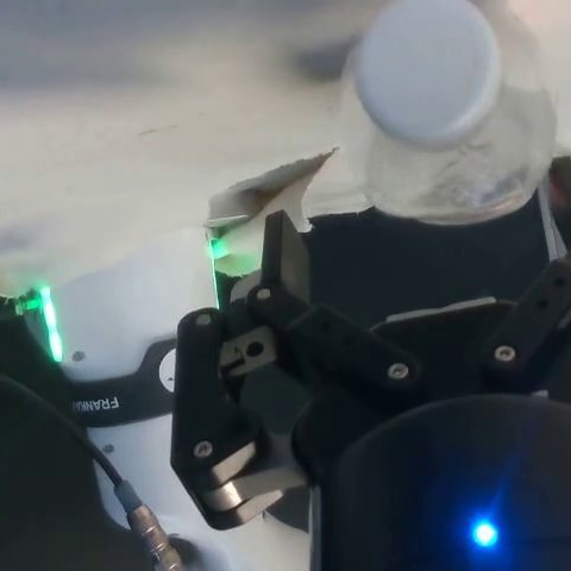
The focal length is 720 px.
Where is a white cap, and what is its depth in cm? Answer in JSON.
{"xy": [428, 58], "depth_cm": 16.7}
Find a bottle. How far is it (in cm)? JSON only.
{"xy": [449, 119], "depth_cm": 16.7}
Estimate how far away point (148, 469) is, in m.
0.56
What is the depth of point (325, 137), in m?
0.39
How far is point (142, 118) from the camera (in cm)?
27.6
